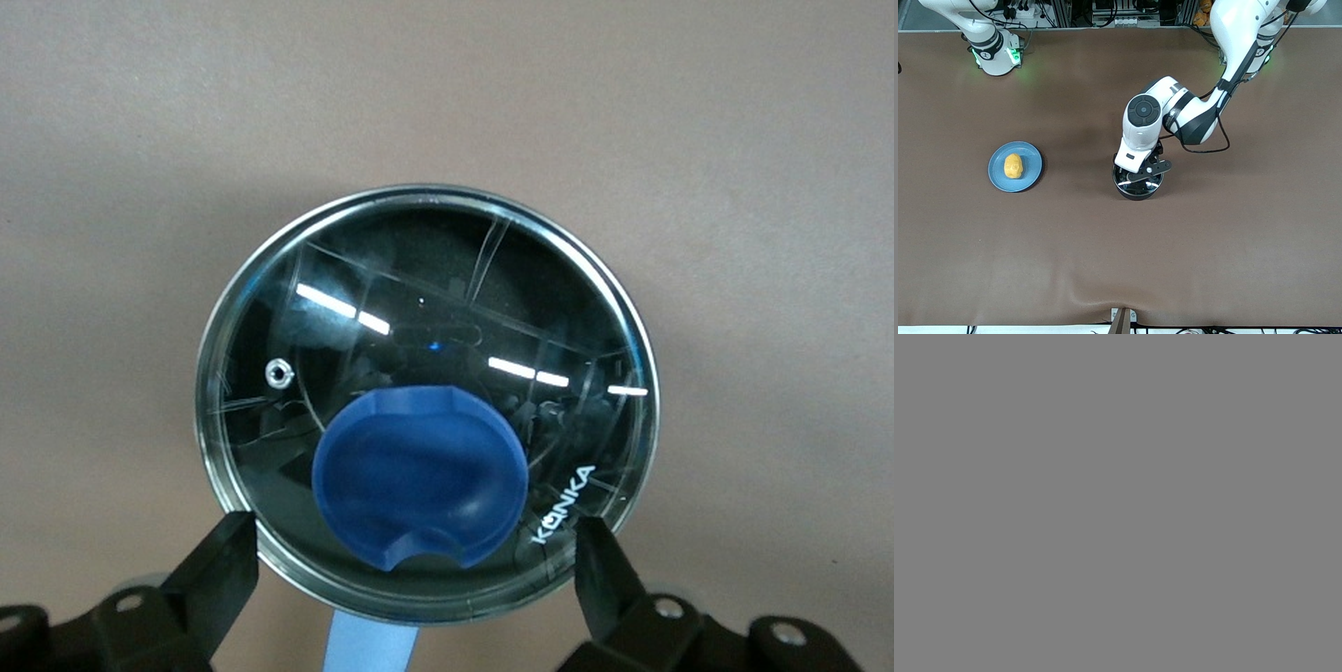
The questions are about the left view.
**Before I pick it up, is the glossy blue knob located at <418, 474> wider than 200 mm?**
No.

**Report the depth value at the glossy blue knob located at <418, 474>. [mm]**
161 mm.

